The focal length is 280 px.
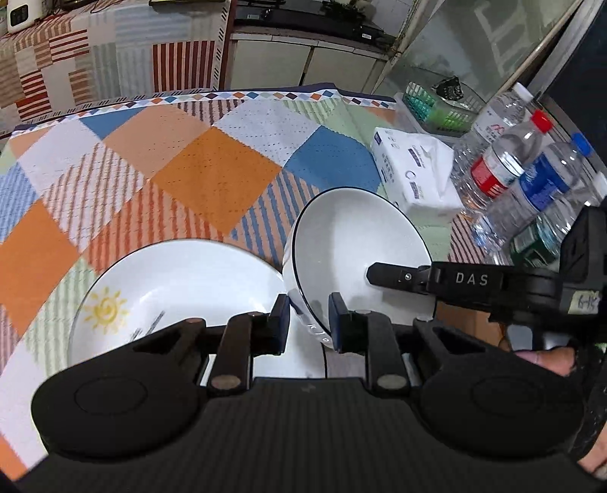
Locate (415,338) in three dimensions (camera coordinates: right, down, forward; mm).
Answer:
(38, 36, 89)

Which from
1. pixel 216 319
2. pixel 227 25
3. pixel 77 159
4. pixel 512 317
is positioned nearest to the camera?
pixel 512 317

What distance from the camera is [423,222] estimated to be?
13.85 inches

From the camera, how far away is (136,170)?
0.971ft

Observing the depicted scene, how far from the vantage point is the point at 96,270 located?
22.7cm

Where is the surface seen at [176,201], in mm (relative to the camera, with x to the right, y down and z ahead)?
(-145, -37, 290)

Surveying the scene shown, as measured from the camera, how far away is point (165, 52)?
816mm

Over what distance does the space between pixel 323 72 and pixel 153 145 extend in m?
1.073

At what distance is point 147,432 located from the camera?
39mm

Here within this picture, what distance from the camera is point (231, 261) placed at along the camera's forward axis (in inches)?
8.88

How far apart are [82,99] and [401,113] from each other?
1.215 meters

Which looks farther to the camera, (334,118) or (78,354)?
(334,118)

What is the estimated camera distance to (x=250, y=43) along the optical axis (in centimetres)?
91.7

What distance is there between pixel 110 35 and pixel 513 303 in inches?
49.03

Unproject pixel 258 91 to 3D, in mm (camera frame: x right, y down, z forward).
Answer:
(-80, -241, 430)

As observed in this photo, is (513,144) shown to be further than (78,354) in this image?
Yes

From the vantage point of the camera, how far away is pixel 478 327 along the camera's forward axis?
0.993ft

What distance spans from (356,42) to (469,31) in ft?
1.946

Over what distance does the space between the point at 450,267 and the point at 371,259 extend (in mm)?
64

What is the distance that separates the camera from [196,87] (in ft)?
3.337

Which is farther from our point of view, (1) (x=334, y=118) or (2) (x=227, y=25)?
(2) (x=227, y=25)

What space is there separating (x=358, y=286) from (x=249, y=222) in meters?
0.150

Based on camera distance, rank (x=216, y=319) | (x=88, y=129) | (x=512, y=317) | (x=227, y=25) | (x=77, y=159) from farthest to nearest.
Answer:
(x=227, y=25)
(x=88, y=129)
(x=77, y=159)
(x=216, y=319)
(x=512, y=317)
